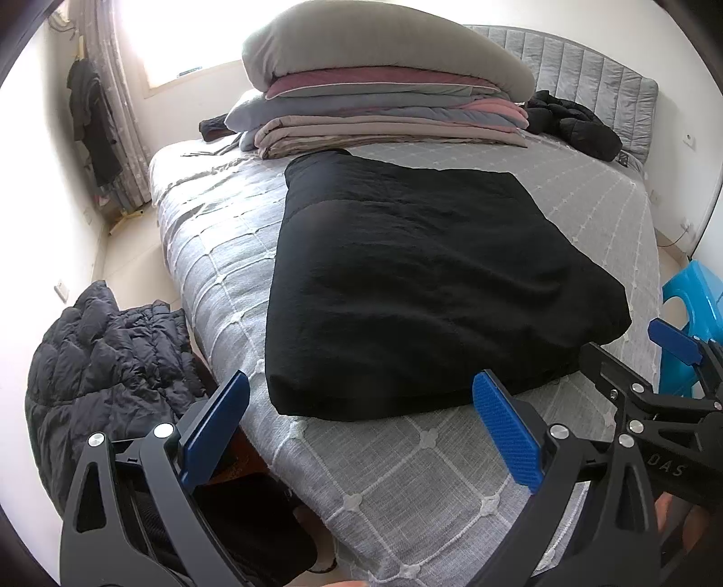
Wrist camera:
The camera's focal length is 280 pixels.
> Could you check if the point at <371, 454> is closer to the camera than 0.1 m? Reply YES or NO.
NO
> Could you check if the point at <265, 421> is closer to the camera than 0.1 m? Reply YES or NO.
NO
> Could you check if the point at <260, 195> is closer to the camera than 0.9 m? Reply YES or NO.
YES
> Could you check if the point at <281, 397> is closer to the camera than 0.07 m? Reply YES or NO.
NO
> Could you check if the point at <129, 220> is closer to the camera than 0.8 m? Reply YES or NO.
NO
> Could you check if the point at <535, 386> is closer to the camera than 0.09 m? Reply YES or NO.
NO
